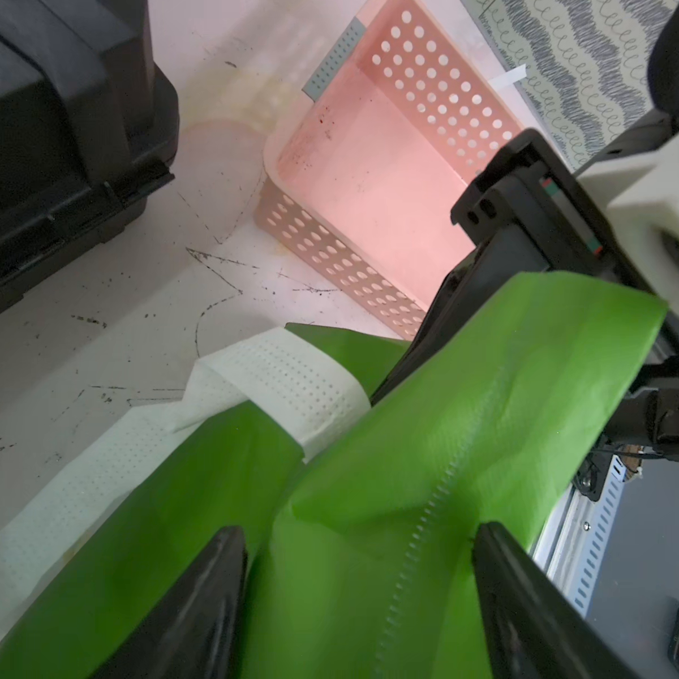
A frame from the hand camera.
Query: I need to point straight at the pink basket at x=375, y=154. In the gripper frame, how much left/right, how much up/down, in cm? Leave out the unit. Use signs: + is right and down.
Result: 2, -6
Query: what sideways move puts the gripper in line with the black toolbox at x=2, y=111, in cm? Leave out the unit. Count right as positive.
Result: -11
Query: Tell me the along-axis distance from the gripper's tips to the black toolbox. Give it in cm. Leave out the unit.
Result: 7
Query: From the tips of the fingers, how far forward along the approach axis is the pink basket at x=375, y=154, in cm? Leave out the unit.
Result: 35
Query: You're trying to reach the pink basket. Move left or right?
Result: right
